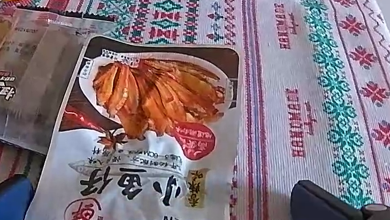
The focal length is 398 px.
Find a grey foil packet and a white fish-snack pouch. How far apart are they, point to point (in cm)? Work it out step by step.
Grey foil packet: pixel (21, 86), depth ≈ 16.5 cm
White fish-snack pouch: pixel (138, 150), depth ≈ 15.3 cm
Offset in the image plane ≈ 5.8 cm
Depth offset = 16.5 − 15.3 = 1.2 cm
Straight-line distance = √(offset in the image plane² + depth offset²) = √(5.8² + 1.2²) = 5.9 cm
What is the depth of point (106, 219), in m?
0.134
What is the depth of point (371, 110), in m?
0.181
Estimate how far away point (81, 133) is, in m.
0.154
